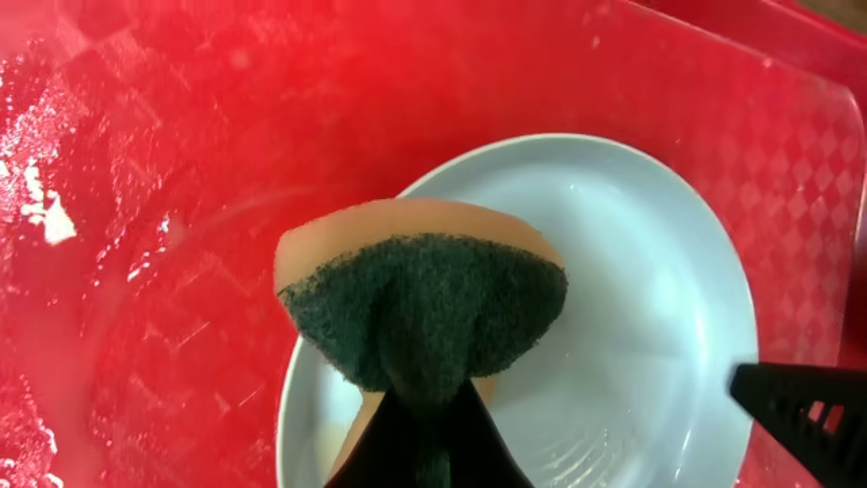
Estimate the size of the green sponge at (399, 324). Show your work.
Physical size ≈ 3.8 cm
Edge pixels: (338, 367), (512, 246)
Size in the image = √((512 − 338)² + (367 − 246)²) = 212 px
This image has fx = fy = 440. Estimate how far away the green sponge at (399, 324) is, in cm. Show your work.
Distance from the camera = focal length × physical size ÷ size in the image = 440 × 3.8 ÷ 212 = 7.9 cm
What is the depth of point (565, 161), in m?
0.15
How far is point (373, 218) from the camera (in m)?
0.08
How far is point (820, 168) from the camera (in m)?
0.22
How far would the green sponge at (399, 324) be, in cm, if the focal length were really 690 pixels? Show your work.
Distance from the camera = focal length × physical size ÷ size in the image = 690 × 3.8 ÷ 212 = 12.4 cm
